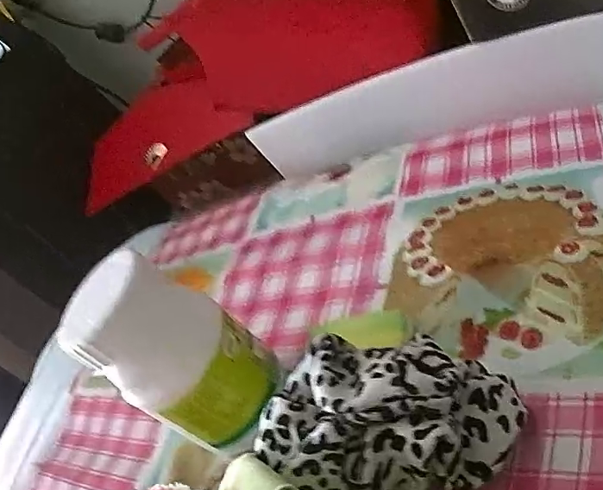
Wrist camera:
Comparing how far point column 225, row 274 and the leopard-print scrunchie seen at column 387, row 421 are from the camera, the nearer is the leopard-print scrunchie seen at column 387, row 421.
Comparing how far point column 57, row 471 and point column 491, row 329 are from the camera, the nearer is point column 491, row 329.
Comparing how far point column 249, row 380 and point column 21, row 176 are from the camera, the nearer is point column 249, row 380.
